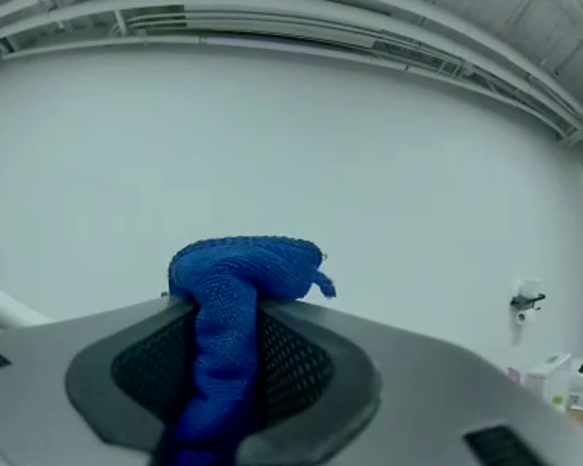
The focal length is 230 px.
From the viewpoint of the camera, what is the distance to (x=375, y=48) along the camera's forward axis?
1303 mm

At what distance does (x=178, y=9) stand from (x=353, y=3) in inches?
42.50

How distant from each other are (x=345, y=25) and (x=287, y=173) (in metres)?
1.055

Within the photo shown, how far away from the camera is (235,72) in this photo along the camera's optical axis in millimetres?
1096

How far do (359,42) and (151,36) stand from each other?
4.499 ft

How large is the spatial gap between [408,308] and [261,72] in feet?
4.613

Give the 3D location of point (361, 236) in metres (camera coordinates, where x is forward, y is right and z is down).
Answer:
(1.015, 0.297, 0.020)

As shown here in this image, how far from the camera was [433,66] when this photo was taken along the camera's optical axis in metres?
1.434

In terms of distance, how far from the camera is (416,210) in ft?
3.676

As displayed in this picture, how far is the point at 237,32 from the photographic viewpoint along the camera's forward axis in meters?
1.120

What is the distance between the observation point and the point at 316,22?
3.499 ft

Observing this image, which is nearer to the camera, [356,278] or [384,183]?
[356,278]

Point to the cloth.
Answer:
(224,347)

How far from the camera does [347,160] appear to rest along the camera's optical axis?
3.618 feet

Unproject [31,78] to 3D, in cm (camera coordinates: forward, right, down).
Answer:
(75.0, -184.5, -105.0)

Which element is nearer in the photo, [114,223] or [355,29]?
[114,223]

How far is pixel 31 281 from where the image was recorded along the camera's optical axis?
62.2cm
